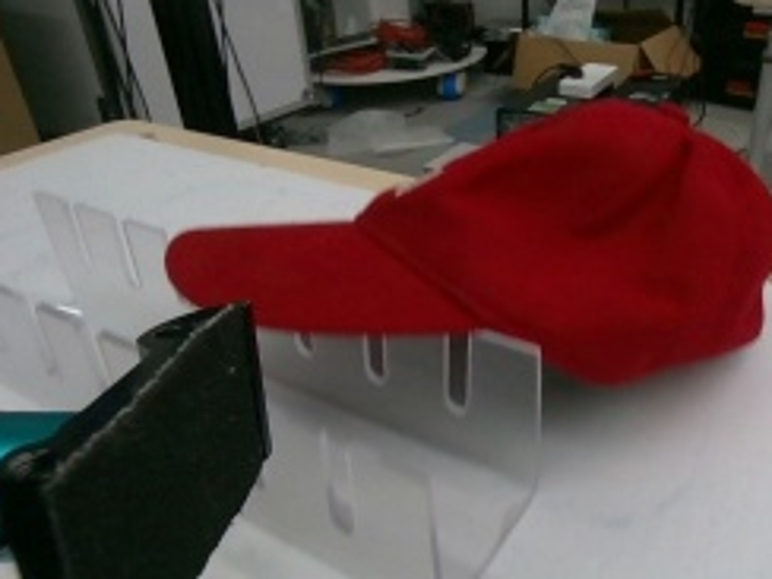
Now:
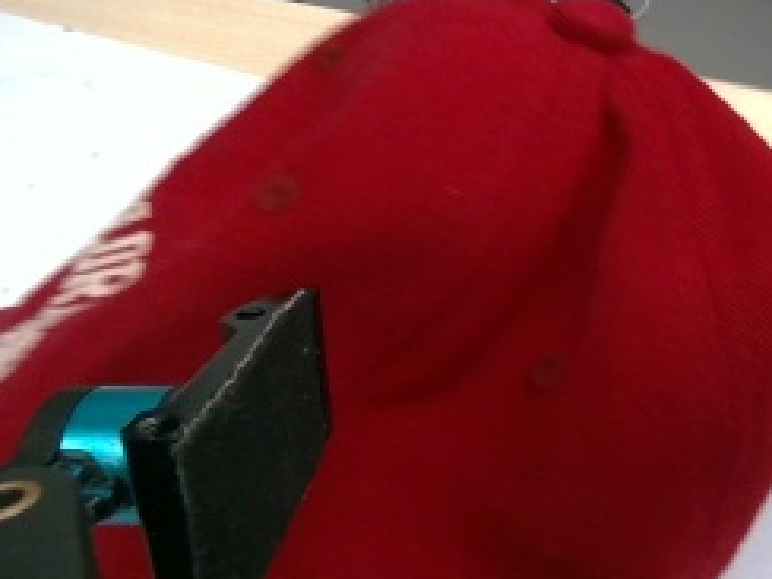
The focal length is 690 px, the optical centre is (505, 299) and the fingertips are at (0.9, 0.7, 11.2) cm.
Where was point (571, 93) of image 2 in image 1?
[668, 127]
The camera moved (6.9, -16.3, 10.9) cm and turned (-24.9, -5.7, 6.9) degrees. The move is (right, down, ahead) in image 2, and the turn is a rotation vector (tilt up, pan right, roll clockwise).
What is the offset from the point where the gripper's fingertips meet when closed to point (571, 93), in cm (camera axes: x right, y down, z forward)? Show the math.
Match in image 1: (668, 127)
Lens distortion: small
With the camera's turn undone = (668, 127) rotated by (24.9, 5.7, -6.9) degrees = (746, -303)
Shift in y = -303 - 93 = -396 px
Pixels from centre = -303 - 299 = -602 px
Depth = (focal length × move down - pixels from centre × move ahead) / shift = (690 × (-16.3) - (-602) × 10.9) / (-396) = (-11247 - (-6561.8)) / (-396) = -4685.2 / (-396) = 11.8 cm
Right of the camera = (x - centre x) × depth / focal length = (571 - 505) × 11.8 / 690 = 1.1 cm
Down from the camera = (y - centre y) × depth / focal length = (93 - 299) × 11.8 / 690 = -3.5 cm
From the fingertips = (right, down, depth) - fingertips = (1.1, -3.5, 11.8) - (0.9, 0.7, 11.2) = (0.2, -4.2, 0.6) cm
Would closing now pinch that exact spot? no
